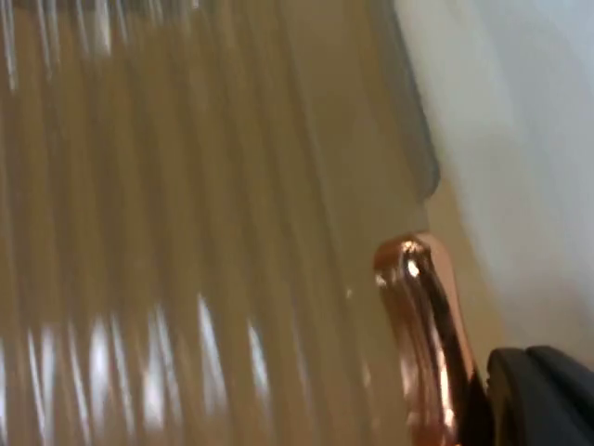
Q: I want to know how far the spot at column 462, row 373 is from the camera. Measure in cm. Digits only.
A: 12.9
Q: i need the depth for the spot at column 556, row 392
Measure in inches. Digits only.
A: 4.8
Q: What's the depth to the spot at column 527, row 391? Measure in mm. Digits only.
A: 120
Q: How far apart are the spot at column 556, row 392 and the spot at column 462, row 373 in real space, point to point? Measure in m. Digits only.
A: 0.019
